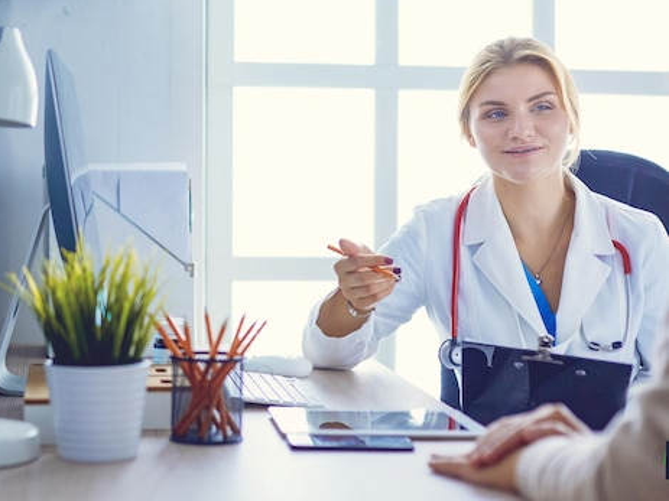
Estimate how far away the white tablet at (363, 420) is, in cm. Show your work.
Edge pixels: (271, 419), (482, 427)
True span ≈ 24.8 cm
Span in the image = sqrt((482 - 271)^2 + (427 - 419)^2) = 211 px
Focal length ≈ 1040 px
Distance from the camera = focal length * true span / span in the image = 1040 * 24.8 / 211 = 122.2 cm
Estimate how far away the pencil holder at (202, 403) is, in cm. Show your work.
Edge pixels: (206, 352), (206, 444)
True span ≈ 9.9 cm
Span in the image = 444 - 352 = 92 px
Distance from the camera = focal length * true span / span in the image = 1040 * 9.9 / 92 = 111.9 cm
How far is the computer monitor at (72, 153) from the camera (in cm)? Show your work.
Edge pixels: (47, 52), (77, 238)
True span ≈ 23.3 cm
Span in the image = sqrt((77 - 47)^2 + (238 - 52)^2) = 188 px
Distance from the camera = focal length * true span / span in the image = 1040 * 23.3 / 188 = 128.9 cm
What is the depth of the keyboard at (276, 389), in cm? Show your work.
Edge pixels: (242, 397), (321, 404)
True span ≈ 11.1 cm
Span in the image = sqrt((321 - 242)^2 + (404 - 397)^2) = 79 px
Distance from the camera = focal length * true span / span in the image = 1040 * 11.1 / 79 = 146.1 cm
